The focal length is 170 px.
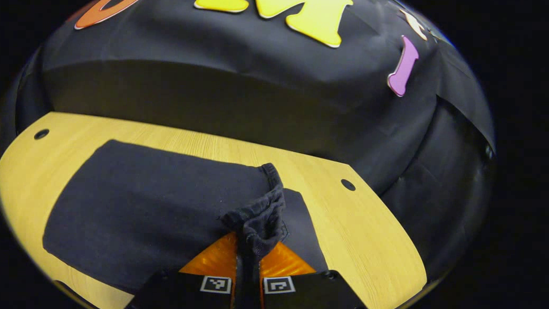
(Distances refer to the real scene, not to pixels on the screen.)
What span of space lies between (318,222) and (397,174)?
0.664 m

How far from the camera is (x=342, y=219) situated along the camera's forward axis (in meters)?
0.306

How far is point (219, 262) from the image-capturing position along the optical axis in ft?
0.277

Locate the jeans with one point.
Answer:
(153, 203)

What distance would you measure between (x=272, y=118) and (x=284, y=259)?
33.4 cm

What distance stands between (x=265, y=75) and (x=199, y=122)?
0.592ft

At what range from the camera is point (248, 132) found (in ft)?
1.274

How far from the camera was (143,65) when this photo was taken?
210mm

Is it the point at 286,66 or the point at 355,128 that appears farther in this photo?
the point at 355,128

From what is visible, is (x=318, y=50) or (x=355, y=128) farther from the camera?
(x=355, y=128)

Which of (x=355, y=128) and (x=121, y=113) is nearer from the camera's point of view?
(x=121, y=113)

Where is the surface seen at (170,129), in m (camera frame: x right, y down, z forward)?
(-0.236, -0.069, 0.329)

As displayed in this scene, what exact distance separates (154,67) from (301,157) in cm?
43.7

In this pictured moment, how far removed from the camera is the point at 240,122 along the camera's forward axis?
0.362 meters

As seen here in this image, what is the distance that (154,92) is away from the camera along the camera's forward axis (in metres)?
0.262

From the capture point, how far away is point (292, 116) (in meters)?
0.393

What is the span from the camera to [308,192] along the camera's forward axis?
0.343m

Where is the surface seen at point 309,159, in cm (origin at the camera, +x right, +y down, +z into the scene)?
(10.3, 1.5, 48.0)
